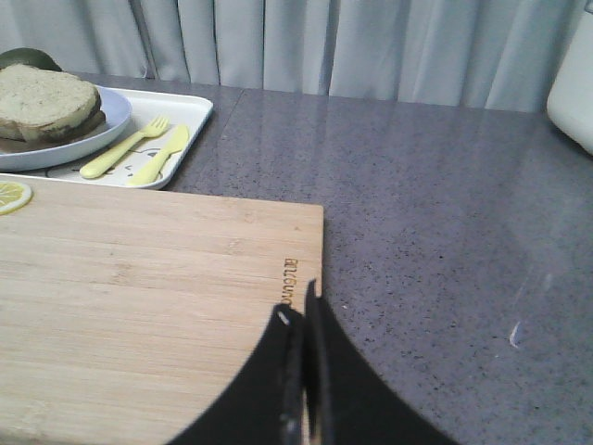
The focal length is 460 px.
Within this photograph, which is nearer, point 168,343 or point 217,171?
point 168,343

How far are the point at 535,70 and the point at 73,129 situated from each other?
0.636m

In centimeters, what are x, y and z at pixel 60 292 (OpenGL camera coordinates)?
(-15.6, -5.4, -30.7)

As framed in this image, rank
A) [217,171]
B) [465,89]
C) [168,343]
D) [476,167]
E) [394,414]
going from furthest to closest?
[465,89], [476,167], [217,171], [168,343], [394,414]

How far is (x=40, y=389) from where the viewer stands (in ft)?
0.808

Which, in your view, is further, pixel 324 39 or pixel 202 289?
pixel 324 39

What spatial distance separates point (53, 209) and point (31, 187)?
0.046m

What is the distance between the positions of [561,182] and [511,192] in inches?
3.01

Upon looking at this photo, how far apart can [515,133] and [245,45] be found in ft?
1.396

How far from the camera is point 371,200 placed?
1.549 ft

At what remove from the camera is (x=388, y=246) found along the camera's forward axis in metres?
0.406

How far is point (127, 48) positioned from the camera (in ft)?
2.406

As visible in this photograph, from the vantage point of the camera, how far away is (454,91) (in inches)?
28.38

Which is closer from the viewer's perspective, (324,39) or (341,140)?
(341,140)

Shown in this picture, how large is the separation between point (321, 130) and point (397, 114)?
0.145 meters

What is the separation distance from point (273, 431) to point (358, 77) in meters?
0.715

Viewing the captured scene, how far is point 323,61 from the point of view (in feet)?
2.350

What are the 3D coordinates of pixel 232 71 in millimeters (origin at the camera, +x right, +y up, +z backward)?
(-100, 228, -745)

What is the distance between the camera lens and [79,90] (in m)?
0.495

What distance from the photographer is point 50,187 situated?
1.366 feet

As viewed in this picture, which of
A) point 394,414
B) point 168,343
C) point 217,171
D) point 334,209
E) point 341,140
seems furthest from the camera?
point 341,140

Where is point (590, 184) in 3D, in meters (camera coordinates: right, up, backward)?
(0.346, 0.032, -0.537)

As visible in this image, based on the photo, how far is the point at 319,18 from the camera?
0.673 meters
